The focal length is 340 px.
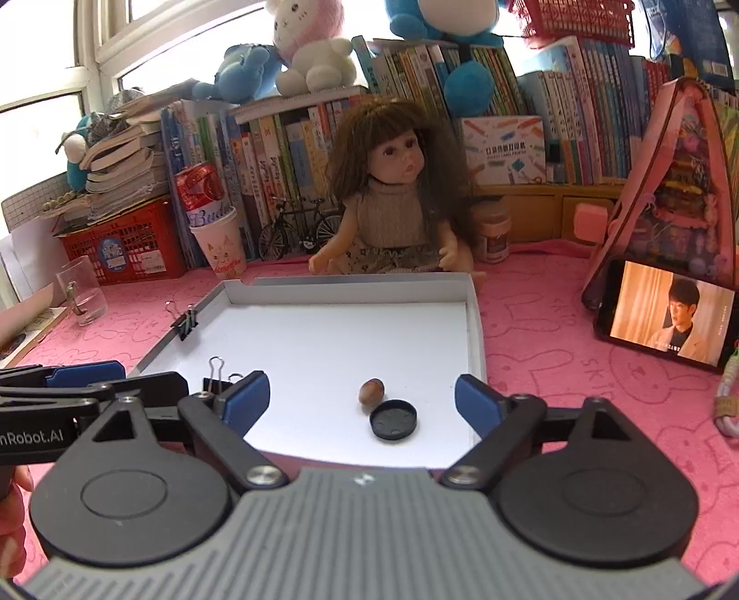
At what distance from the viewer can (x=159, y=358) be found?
301 millimetres

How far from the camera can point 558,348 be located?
0.892 feet

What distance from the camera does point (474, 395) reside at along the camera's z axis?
0.110 m

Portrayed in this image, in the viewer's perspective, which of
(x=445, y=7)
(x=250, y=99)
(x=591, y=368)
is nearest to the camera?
(x=591, y=368)

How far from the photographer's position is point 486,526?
4.2 centimetres

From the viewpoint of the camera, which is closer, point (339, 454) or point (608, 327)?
point (339, 454)

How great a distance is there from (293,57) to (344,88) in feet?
0.500

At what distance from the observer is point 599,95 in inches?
14.20

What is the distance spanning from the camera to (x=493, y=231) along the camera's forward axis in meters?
0.410

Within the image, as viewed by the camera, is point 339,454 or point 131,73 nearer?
point 339,454

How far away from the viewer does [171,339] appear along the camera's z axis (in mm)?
323

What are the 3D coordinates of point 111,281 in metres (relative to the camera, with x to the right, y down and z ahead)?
(-0.562, -0.028, 0.608)

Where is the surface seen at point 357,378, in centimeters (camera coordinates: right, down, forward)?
(-0.7, 7.0, 28.1)

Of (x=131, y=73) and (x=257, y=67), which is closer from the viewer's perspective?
(x=257, y=67)

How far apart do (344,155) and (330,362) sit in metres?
0.226

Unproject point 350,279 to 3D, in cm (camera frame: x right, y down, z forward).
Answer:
(-1.7, -1.7, 38.0)

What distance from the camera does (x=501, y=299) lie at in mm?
357

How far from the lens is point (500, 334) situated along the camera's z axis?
0.305m

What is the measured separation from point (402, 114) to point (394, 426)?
0.308m

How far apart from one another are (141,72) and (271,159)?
583 mm

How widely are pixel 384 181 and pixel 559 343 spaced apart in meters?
0.257

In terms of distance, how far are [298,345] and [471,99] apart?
385mm

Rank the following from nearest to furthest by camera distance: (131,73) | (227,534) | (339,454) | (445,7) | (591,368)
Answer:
(227,534) < (339,454) < (591,368) < (445,7) < (131,73)
